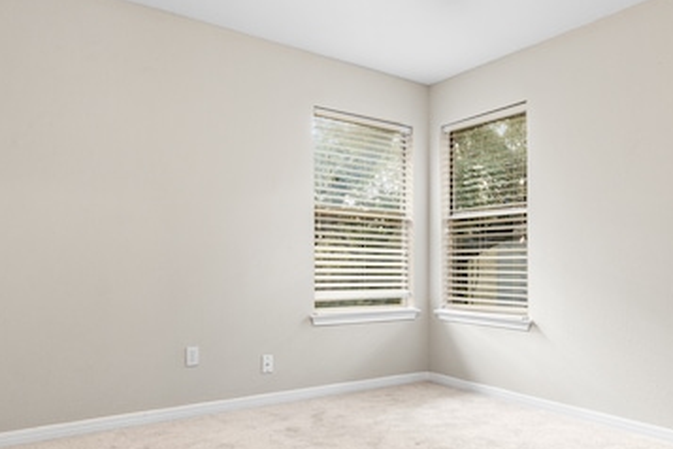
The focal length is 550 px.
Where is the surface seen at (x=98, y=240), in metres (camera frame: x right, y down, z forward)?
(-1.37, 0.11, 3.48)

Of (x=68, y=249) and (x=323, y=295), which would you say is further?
(x=323, y=295)

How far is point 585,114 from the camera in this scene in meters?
3.49

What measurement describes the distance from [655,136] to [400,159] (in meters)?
2.14

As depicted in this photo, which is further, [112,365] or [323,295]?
[323,295]

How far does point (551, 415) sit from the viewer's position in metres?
3.42

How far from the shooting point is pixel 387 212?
4.59 m

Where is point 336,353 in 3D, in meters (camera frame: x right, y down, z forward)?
(0.01, 1.00, 4.21)

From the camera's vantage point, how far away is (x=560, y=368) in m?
3.49

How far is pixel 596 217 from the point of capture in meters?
3.37

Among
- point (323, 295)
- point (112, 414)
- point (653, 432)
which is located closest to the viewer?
point (653, 432)

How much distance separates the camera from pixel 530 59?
12.9ft

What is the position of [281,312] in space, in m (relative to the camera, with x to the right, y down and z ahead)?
(-0.37, 0.64, 4.02)

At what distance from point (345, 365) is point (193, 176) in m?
1.77

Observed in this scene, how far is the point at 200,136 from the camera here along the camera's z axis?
3855mm

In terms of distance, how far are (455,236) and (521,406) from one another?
1.52 meters

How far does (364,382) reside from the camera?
430 cm

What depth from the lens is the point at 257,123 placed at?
13.4 ft

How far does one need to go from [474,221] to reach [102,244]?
2664 mm

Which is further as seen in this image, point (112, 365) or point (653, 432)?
point (112, 365)

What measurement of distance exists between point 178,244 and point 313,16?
1698mm

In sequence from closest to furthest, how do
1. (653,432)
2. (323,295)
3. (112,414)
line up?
1. (653,432)
2. (112,414)
3. (323,295)

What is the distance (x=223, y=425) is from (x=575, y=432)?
2144 millimetres
